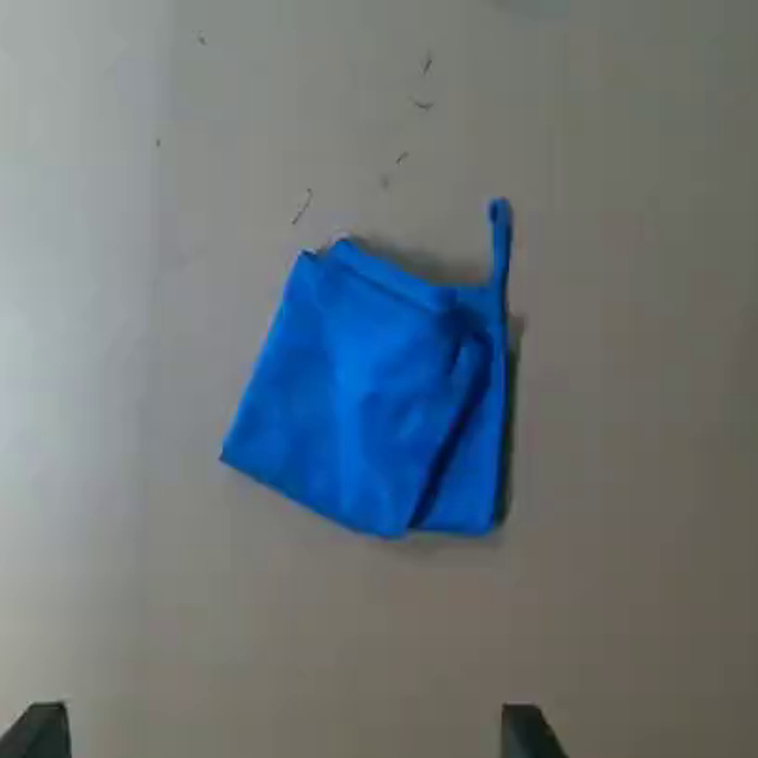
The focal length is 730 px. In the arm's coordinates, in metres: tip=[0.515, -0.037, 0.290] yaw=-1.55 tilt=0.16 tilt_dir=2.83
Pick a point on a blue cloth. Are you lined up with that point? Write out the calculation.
Blue cloth: pixel (376, 393)
Where the gripper would land: (341, 425)
Error right in the image ≈ 0.019 m
Error up in the image ≈ 0.020 m
Image right, in the arm's axes = (cos(yaw), sin(yaw)) = (cos(-1.55), sin(-1.55)) = (0.021, -1.000)
Image up, in the arm's axes = (-sin(yaw), cos(yaw)) = (1.000, 0.021)
Move = error right × image right + error up × image up = 0.019 × (0.021, -1.000) + 0.020 × (1.000, 0.021) = (0.020, -0.019) m
Target = tip + move = (0.515, -0.037) + (0.020, -0.019) = (0.535, -0.056) m
Length of the move = √(0.020² + (-0.019)²) = 0.028 m
Lined up (within 0.02 m)? 0.028 ≥ 0.02, so no
